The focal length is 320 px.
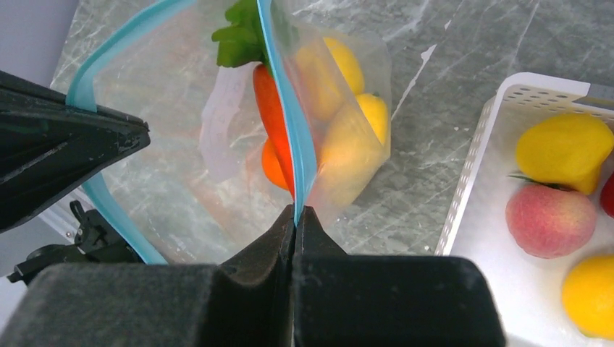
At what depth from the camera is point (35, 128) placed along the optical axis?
0.134m

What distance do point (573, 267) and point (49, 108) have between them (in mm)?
464

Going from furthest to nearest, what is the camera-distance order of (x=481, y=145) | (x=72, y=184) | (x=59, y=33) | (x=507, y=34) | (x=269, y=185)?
(x=59, y=33)
(x=269, y=185)
(x=507, y=34)
(x=481, y=145)
(x=72, y=184)

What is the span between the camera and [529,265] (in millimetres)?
348

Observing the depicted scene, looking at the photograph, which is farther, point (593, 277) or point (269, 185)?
point (269, 185)

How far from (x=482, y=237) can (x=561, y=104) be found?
159mm

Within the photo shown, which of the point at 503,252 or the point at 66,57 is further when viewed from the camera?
the point at 66,57

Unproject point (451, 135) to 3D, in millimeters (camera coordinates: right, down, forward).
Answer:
(160, -42, 360)

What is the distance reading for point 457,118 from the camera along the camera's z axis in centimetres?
35.7

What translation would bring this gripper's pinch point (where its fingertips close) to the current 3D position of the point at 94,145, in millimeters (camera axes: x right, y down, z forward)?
(-105, -32, 8)

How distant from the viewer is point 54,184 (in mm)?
153

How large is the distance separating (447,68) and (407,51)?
0.163ft

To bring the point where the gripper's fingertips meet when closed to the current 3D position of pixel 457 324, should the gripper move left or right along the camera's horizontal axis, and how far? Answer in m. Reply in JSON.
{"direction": "right", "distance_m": 0.020}

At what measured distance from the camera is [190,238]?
0.464 meters

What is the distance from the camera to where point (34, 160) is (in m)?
0.139

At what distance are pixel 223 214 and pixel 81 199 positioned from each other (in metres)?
0.259

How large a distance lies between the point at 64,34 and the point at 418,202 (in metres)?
0.595

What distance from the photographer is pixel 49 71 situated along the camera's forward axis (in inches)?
20.09

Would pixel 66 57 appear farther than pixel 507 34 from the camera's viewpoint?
Yes

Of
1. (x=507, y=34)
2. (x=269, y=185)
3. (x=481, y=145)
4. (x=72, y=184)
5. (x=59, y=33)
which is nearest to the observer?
(x=72, y=184)

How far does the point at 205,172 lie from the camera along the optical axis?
448 millimetres

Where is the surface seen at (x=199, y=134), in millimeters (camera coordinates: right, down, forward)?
(-161, -54, 445)

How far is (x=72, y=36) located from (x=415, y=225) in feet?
1.919

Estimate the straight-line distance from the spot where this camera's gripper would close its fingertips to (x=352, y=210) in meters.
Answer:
0.256

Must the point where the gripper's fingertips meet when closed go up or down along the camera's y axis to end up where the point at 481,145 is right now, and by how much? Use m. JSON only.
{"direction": "up", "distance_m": 0.042}

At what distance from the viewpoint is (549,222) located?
281mm

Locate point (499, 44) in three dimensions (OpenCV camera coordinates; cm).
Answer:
(20.4, -14.0, 34.0)
